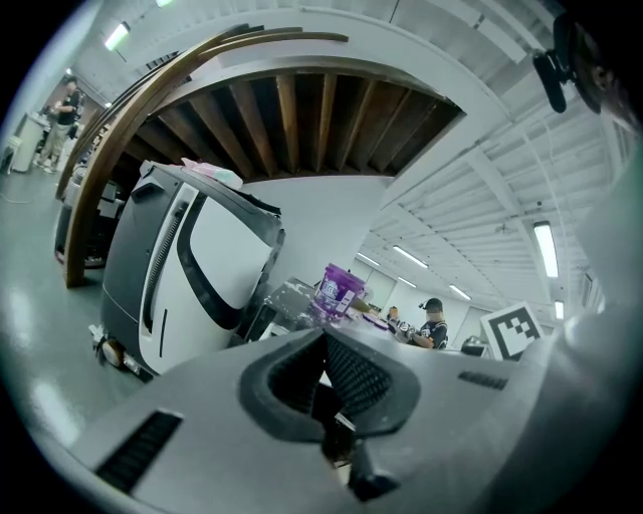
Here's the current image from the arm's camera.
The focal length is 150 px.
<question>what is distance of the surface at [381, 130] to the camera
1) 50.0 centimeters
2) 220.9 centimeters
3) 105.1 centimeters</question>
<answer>3) 105.1 centimeters</answer>
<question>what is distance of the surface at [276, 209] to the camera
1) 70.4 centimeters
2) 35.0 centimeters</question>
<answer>1) 70.4 centimeters</answer>
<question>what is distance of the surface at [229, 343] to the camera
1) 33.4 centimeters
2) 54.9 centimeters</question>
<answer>2) 54.9 centimeters</answer>
